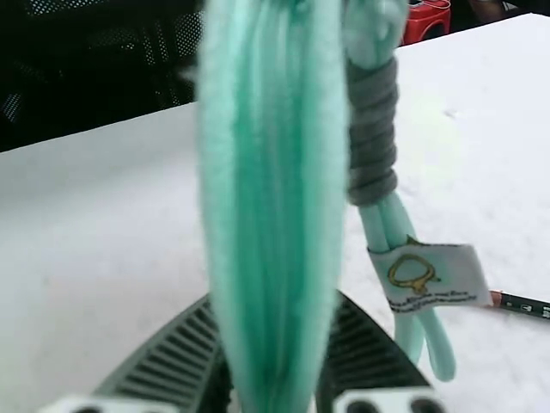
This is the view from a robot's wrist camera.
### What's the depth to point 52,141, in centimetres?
44.8 cm

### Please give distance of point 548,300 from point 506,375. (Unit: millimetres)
65 mm

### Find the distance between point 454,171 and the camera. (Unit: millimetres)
351 mm

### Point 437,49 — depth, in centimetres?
52.6 cm

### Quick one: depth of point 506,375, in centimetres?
22.1 cm

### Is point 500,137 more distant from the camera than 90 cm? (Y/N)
N

